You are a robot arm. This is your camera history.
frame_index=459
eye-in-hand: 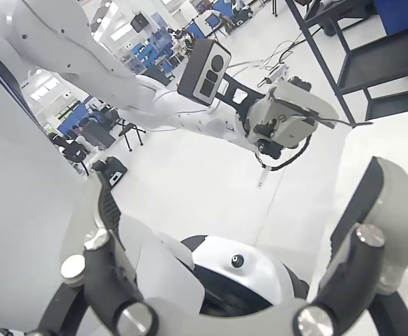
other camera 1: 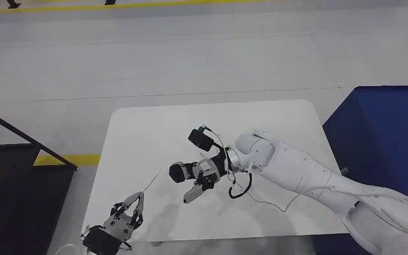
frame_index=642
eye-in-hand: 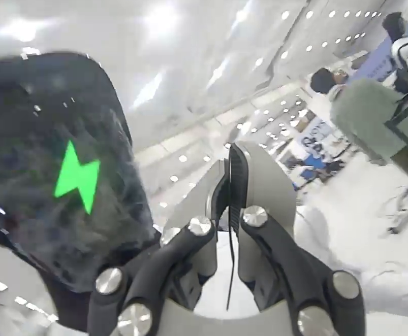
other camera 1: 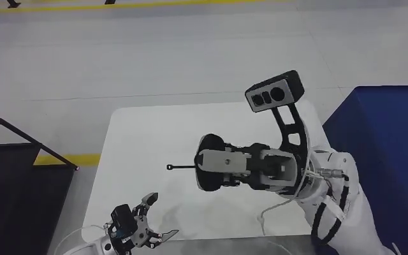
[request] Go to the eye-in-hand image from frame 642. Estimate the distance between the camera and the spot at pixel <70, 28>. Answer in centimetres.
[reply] About 306.5 centimetres from the camera.
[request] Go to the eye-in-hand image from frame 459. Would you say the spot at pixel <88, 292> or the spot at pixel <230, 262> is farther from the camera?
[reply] The spot at pixel <230, 262> is deeper.
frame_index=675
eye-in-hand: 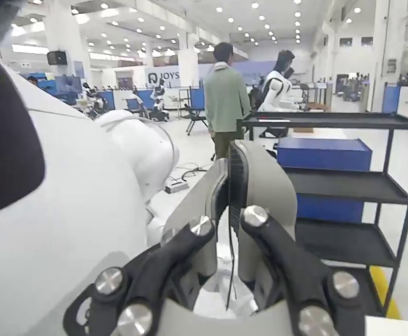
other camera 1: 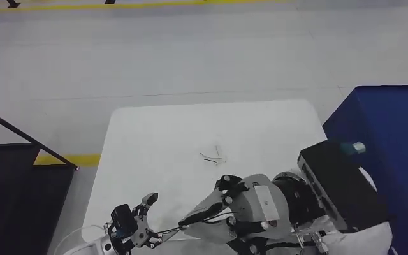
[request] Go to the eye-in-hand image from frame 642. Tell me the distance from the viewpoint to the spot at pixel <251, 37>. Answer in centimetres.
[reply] Around 465.7 centimetres.
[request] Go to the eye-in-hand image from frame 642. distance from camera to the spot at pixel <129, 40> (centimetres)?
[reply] The spot at pixel <129, 40> sits about 353.1 centimetres away.
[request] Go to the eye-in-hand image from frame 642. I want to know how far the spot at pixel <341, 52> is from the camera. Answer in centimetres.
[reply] It's 574.6 centimetres away.
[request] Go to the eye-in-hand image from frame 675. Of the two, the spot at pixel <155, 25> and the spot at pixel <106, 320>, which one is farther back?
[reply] It's the spot at pixel <155, 25>.
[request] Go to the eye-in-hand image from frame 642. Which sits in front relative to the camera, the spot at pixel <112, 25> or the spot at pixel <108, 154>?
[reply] Looks like the spot at pixel <108, 154>.
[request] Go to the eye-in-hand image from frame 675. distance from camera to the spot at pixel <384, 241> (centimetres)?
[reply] 131.5 centimetres or so.
